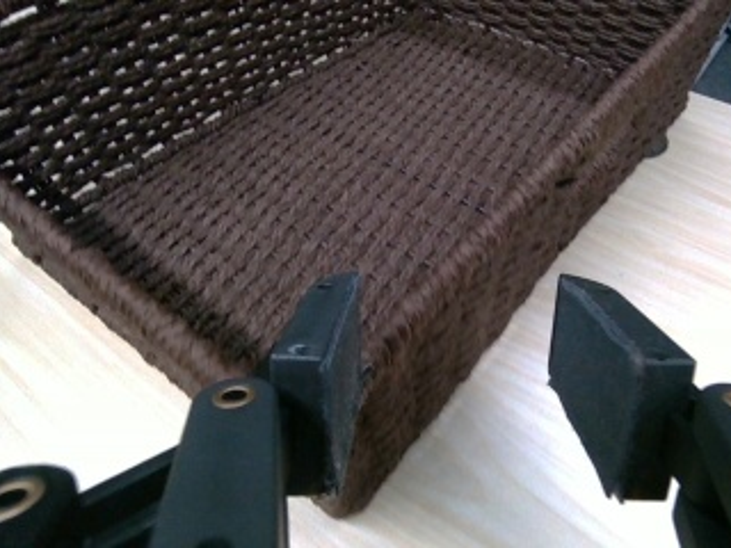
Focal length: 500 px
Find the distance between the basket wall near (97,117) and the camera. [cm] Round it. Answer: The basket wall near (97,117) sits about 32 centimeters away.
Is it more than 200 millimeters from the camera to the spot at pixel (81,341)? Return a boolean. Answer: true
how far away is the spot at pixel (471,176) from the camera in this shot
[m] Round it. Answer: Approximately 0.32 meters.
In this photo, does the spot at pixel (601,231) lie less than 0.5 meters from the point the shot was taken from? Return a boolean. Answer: true
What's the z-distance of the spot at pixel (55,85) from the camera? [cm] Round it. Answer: About 29 centimeters.
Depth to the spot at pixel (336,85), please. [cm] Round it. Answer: It's 39 centimeters away.
